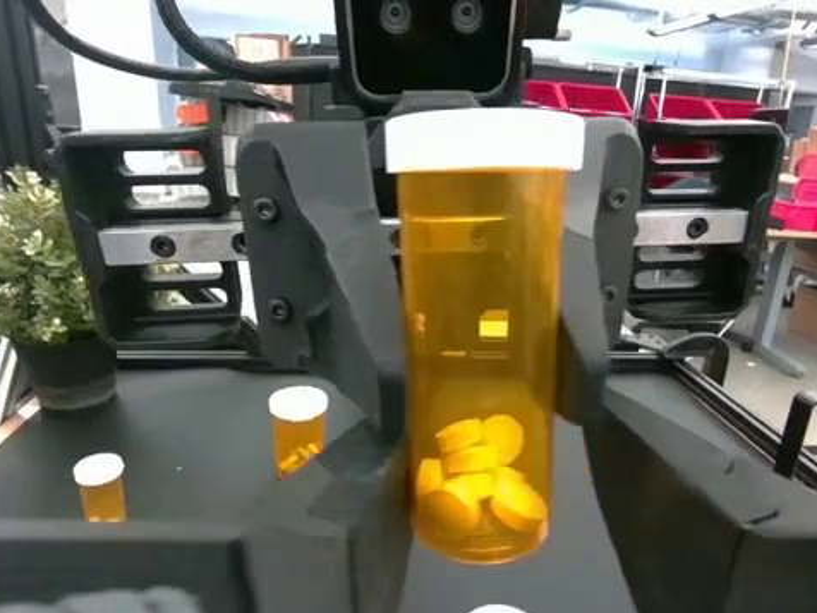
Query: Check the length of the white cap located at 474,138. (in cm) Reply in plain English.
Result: Roughly 2.8 centimeters at its longest.
